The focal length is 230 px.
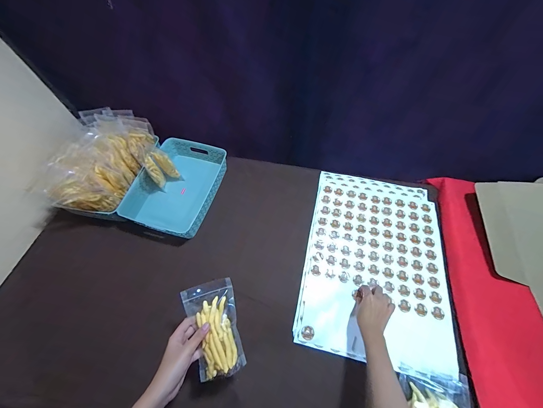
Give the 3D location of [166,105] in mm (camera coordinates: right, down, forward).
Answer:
(-333, -313, 729)

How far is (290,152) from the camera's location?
2.749ft

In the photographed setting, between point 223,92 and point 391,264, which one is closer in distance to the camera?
point 391,264

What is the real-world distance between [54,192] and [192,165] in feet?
1.218

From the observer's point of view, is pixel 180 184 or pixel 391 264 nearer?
pixel 391 264

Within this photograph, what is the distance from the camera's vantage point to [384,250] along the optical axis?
65.8cm

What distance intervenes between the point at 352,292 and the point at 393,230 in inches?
9.10

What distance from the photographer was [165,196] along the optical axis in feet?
2.480

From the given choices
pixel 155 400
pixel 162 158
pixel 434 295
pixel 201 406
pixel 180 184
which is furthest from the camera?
pixel 180 184

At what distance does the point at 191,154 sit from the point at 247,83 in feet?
1.009

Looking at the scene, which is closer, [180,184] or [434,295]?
[434,295]

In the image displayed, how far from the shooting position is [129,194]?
0.688 metres

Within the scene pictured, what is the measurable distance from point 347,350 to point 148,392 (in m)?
0.421

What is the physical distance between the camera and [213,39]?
615 mm

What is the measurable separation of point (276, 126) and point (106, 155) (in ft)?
1.758

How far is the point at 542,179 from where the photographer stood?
66.7cm

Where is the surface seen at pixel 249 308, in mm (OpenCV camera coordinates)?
(-61, 283, 624)

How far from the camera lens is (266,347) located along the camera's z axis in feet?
1.876

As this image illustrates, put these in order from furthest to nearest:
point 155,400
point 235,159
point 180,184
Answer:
1. point 235,159
2. point 180,184
3. point 155,400

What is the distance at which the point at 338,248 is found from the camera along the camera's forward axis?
66.8cm

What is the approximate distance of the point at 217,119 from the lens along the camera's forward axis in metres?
0.787

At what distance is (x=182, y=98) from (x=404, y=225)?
0.784 m

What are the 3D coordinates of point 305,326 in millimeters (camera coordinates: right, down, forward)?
(85, 303, 570)
